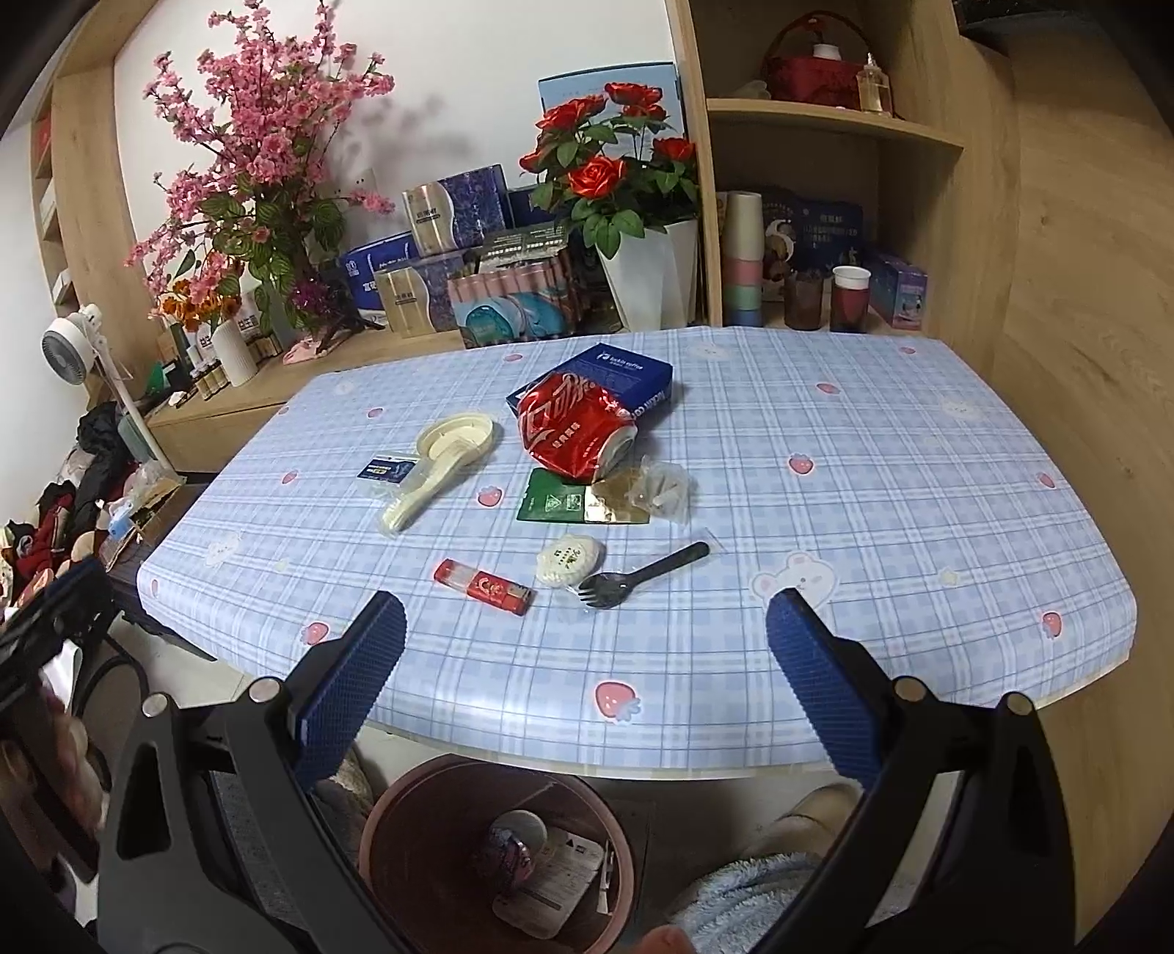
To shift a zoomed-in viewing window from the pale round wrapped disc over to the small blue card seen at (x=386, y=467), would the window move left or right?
left
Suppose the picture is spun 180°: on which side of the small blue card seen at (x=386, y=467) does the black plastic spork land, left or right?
left
